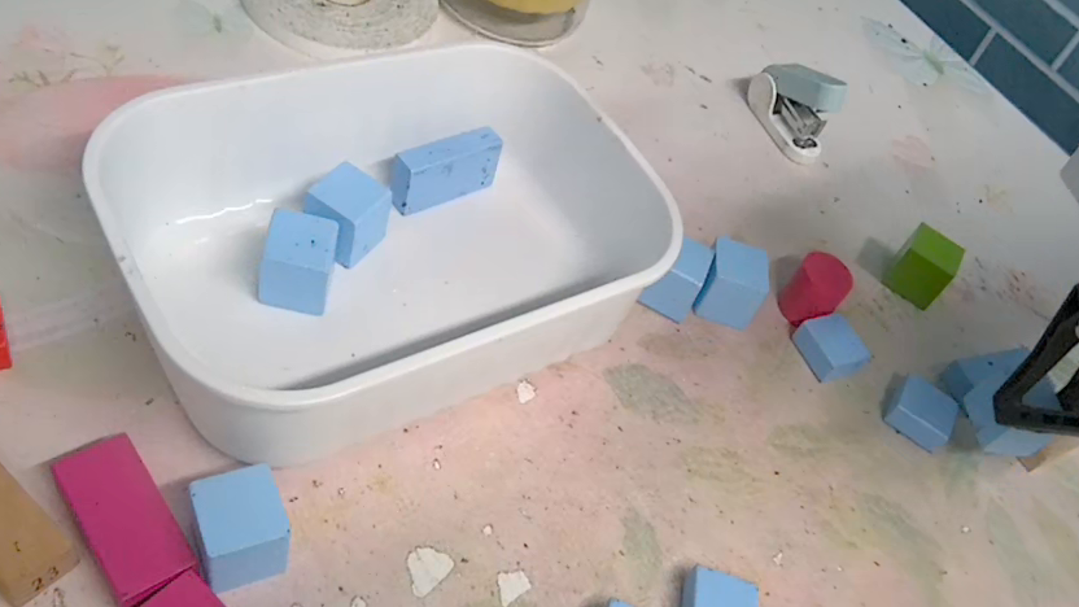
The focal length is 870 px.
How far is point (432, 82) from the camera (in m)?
0.437
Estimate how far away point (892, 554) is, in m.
0.417
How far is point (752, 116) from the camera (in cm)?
59.3
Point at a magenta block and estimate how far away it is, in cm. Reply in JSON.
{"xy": [105, 481], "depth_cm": 32.0}
